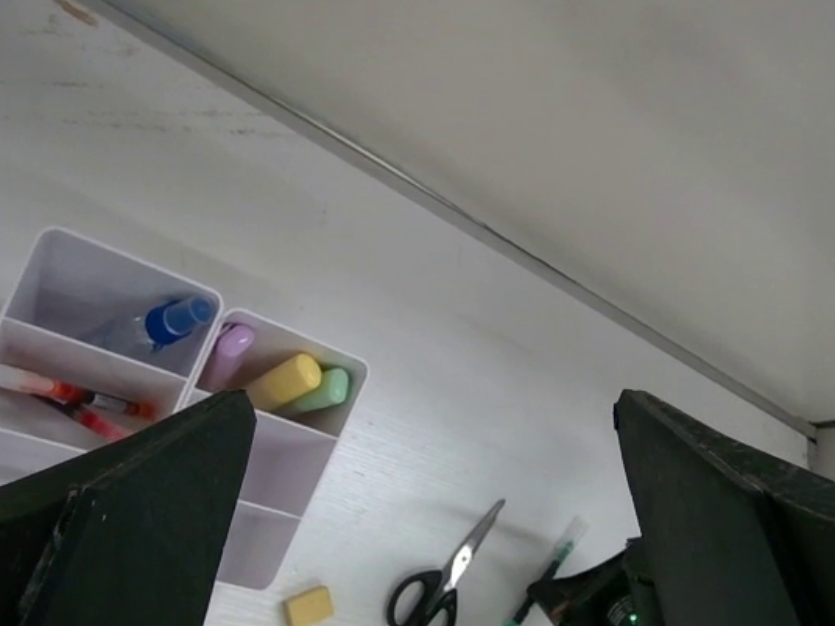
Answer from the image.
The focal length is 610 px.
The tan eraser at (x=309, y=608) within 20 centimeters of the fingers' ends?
no
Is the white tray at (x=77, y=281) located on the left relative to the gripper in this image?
yes
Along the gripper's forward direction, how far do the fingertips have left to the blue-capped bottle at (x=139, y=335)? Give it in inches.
5.7 inches from the fingertips.
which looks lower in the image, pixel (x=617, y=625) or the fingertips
Pixel (x=617, y=625) is lower in the image.
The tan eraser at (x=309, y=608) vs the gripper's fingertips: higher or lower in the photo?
In the photo, the tan eraser at (x=309, y=608) appears lower than the gripper's fingertips.
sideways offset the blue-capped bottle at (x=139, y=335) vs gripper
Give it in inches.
I'd say 7.2 inches left.
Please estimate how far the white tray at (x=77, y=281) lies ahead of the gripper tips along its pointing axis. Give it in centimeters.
That'd be 16.3 centimeters.
